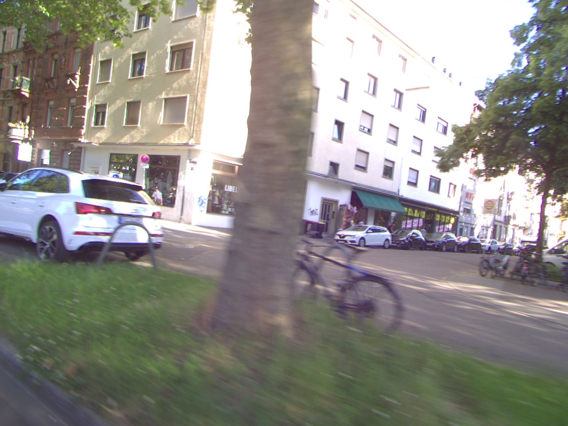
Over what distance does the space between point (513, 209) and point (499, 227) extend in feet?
18.4

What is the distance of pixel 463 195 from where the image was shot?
39.3m

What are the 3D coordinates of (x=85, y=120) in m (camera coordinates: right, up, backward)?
(-13.81, 6.18, -25.84)

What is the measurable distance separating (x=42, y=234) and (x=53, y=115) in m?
27.1

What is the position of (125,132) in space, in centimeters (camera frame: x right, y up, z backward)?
(-988, 481, -2297)

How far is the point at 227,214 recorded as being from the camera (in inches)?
807

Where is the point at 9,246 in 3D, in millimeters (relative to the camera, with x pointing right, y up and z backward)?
(-5821, -689, -7898)

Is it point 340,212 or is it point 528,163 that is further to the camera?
point 340,212

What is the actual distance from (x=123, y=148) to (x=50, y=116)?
39.8ft

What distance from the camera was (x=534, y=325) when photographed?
656cm

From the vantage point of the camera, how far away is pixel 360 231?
21.5 metres

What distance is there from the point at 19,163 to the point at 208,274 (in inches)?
1319

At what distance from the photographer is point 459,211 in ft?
124

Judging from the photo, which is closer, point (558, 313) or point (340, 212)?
point (558, 313)

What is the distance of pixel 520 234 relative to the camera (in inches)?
2124

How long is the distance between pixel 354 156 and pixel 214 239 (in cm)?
1532

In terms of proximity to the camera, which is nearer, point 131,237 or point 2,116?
point 131,237

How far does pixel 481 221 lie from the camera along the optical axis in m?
43.4

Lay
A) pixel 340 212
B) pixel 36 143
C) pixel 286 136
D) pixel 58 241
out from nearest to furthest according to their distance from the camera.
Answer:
pixel 286 136 → pixel 58 241 → pixel 340 212 → pixel 36 143

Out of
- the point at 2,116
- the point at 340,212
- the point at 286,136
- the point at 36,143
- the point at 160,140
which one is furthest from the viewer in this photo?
the point at 2,116

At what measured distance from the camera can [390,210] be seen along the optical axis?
2804cm

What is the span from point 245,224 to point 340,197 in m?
23.7

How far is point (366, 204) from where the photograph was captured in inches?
1035
